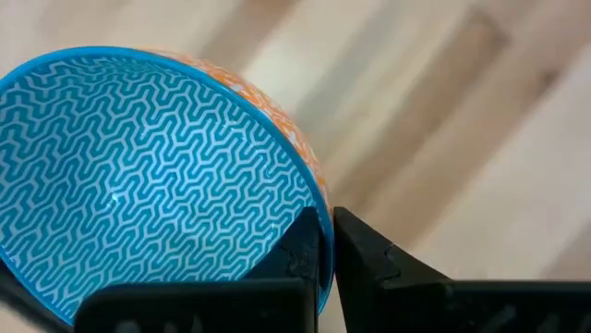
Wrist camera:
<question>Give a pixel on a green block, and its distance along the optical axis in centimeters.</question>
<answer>I don't see a green block.</answer>
